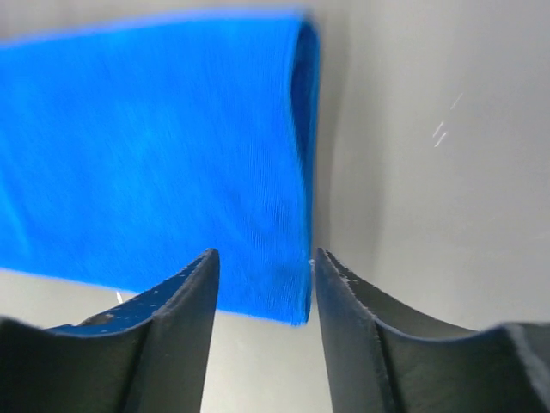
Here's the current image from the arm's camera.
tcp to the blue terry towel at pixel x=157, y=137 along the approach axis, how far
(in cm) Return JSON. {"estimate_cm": 9}
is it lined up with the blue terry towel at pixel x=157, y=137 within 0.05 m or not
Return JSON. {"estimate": false}
